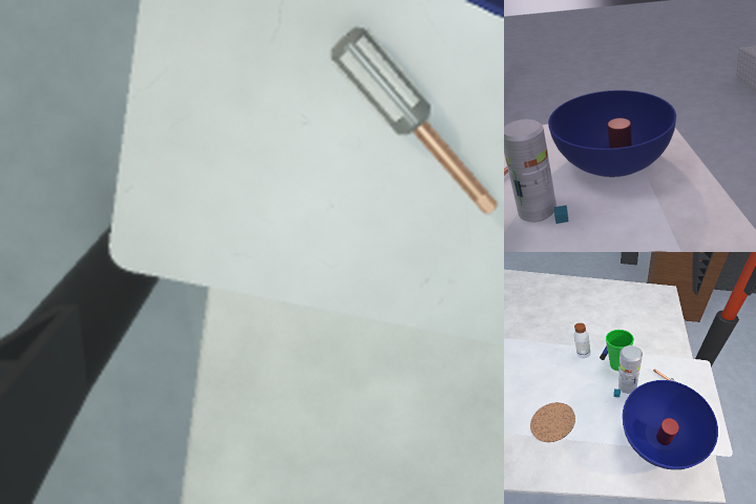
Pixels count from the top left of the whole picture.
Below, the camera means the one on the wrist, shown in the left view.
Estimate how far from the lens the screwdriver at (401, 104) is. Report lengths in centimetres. approximately 38.8 cm
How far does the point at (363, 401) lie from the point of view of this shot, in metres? approximately 0.471 m
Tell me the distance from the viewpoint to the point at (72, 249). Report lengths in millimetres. approximately 1189 mm
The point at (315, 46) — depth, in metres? approximately 0.406 m
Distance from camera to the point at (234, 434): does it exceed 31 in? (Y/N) N
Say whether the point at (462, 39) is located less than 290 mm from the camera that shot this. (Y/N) N
